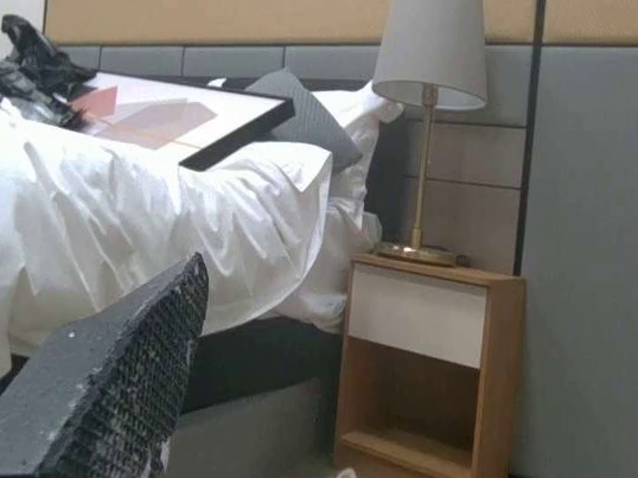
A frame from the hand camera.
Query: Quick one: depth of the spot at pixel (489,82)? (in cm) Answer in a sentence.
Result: The camera is separated from the spot at pixel (489,82) by 163.7 centimetres.
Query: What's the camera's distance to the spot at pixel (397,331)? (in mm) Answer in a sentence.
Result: From the lens, the spot at pixel (397,331) is about 1426 millimetres away.
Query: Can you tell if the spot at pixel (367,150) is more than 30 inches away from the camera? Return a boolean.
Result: true
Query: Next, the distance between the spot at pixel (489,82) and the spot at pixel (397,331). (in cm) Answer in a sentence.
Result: In the real scene, the spot at pixel (489,82) and the spot at pixel (397,331) are separated by 62.7 centimetres, point to point.
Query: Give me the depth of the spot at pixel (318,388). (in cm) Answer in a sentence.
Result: From where the picture was taken, the spot at pixel (318,388) is about 155.2 centimetres away.
